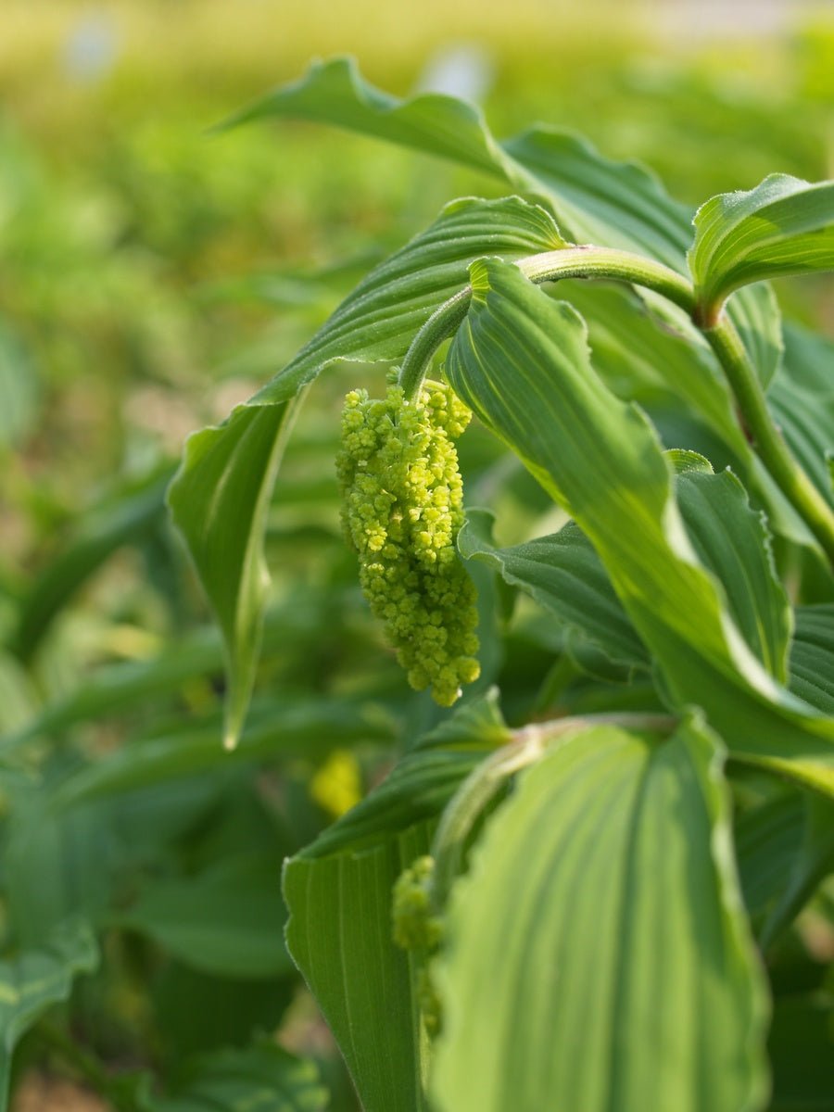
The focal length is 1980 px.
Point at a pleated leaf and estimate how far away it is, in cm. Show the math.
Location: (524, 169)
Edge pixels: (307, 71), (774, 302)
Apparent size = sqrt((774 - 307)^2 + (302 - 71)^2) = 521 px
Actual size ≈ 10.0 cm
Distance from the camera = focal length * actual size / apparent size = 1980 * 10.0 / 521 = 38.0 cm
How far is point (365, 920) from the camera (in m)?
0.301
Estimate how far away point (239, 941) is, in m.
0.451
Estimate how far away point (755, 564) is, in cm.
28.0
